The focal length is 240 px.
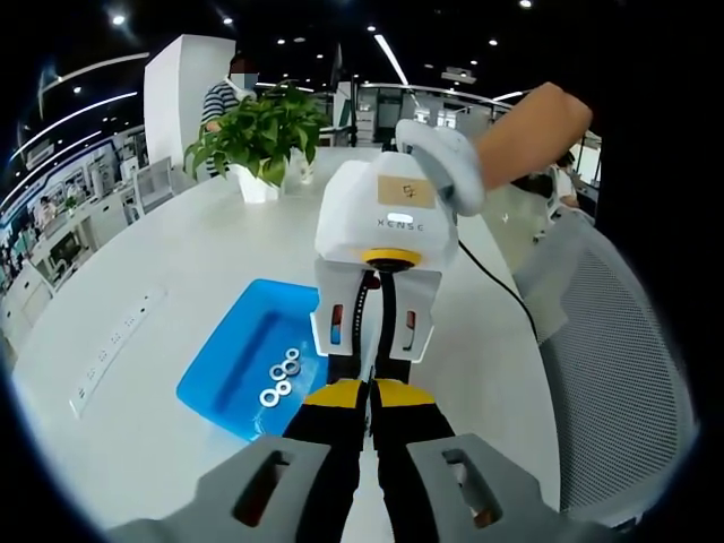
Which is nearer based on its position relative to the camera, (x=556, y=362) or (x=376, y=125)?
(x=556, y=362)

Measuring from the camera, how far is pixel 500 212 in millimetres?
2937

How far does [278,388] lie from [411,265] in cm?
18.4

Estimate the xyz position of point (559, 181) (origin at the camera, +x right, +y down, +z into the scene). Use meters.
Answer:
(1.841, -0.868, 1.611)

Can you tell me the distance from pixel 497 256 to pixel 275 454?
47.8 cm

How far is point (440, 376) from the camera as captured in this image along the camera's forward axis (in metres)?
0.23

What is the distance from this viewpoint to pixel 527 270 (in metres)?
0.35

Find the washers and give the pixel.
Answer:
[281, 379]

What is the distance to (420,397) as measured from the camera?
86 mm

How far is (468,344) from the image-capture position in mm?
259

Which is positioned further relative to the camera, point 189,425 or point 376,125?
point 376,125

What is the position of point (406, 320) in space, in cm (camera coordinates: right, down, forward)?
(2.6, 3.2, 15.6)

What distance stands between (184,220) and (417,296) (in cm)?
71.0

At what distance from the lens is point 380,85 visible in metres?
4.69

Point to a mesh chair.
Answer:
(611, 362)

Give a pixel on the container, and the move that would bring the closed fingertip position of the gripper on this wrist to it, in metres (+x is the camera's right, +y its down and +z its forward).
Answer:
(243,345), offset (-0.142, 0.024, 0.118)

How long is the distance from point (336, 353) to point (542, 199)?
5441 millimetres

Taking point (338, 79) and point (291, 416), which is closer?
point (291, 416)

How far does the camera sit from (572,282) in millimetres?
252

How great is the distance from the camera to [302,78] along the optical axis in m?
3.96
